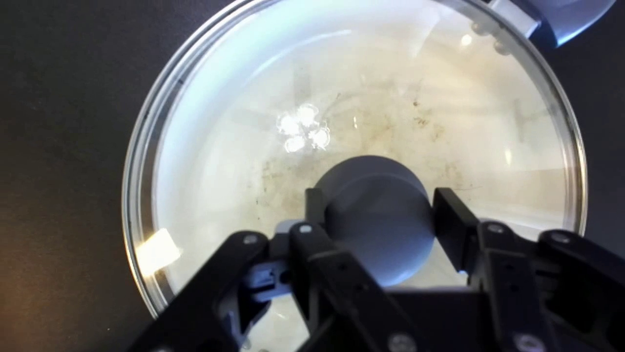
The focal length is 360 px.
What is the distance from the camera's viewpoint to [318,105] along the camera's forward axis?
0.23 metres

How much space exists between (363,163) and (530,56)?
0.12 m

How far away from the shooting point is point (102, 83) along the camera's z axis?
27.6 cm

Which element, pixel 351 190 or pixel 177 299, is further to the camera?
pixel 351 190

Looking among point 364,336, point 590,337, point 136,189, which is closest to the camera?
point 364,336

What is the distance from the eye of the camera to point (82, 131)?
280mm

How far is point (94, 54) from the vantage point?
27.4 centimetres

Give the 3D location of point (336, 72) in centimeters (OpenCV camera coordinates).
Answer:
(1.4, -6.5, 22.3)

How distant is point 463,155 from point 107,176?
26.7 centimetres

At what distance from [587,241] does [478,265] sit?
1.42 inches

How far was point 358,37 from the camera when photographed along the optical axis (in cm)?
21.4

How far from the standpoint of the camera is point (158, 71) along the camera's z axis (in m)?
0.28

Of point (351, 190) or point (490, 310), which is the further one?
point (351, 190)

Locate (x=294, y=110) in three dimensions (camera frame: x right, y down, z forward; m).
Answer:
(-0.013, -0.043, 0.229)

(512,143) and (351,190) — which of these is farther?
(512,143)

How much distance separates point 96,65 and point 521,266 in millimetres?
305

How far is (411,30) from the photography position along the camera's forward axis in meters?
0.21

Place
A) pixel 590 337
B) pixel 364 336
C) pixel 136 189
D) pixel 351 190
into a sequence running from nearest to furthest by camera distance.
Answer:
pixel 364 336 → pixel 590 337 → pixel 351 190 → pixel 136 189

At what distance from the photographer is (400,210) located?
163mm

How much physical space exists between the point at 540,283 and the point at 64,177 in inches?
12.62

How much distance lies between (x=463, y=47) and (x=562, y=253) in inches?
5.65

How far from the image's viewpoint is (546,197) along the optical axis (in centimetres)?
22.3

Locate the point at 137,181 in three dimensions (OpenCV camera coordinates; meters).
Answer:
(-0.100, 0.003, 0.202)
